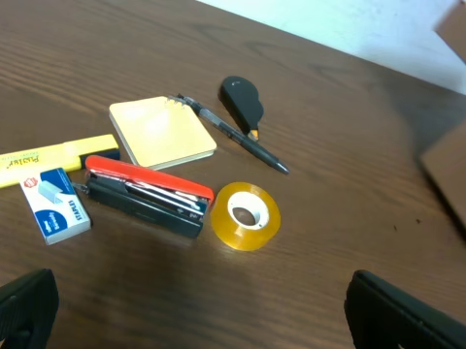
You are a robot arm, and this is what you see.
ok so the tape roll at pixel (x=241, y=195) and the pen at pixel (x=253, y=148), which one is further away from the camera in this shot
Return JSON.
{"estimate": "pen"}
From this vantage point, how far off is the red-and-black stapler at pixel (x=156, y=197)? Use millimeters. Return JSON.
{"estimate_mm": 242}
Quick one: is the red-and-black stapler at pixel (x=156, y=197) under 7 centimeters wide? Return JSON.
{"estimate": true}
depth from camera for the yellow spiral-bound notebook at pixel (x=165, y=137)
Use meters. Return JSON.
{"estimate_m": 0.294}
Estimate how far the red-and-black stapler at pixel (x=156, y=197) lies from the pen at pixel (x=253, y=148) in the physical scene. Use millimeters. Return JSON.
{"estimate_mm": 128}
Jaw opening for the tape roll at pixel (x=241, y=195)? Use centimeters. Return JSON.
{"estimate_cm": 5.4}
